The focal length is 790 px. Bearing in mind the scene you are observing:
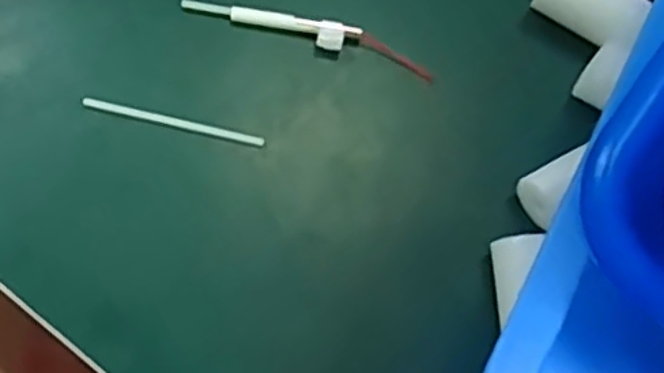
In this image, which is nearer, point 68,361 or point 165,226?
point 165,226

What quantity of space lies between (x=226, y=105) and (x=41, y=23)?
7.0 centimetres

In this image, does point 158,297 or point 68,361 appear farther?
point 68,361

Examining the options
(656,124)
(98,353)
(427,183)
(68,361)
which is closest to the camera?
(656,124)

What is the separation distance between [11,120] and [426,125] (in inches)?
5.38

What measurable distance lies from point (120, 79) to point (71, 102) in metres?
0.02

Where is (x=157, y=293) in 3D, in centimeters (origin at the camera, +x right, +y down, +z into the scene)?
(-5.5, 3.4, 24.5)

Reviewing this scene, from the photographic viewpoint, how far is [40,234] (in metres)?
0.24

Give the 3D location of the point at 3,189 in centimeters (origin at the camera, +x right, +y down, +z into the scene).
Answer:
(-10.6, 0.1, 24.5)

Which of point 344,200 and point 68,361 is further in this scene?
point 68,361

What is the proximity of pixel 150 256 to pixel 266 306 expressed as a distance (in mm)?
40

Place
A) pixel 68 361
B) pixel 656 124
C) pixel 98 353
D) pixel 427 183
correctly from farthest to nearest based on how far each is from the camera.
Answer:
pixel 68 361 > pixel 427 183 > pixel 98 353 > pixel 656 124

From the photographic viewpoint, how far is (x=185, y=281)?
9.75 inches

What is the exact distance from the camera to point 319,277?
0.25m

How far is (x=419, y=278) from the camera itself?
253mm

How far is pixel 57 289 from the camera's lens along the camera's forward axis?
23.8 cm

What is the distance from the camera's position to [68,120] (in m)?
0.25

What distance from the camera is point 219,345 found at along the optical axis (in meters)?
0.24

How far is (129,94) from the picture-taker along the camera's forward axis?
25.4 centimetres

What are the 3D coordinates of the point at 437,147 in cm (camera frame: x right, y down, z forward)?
(3.5, -1.3, 26.4)

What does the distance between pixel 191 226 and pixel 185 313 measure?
28 millimetres

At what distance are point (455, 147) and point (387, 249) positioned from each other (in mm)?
41

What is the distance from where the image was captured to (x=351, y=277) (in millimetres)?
253
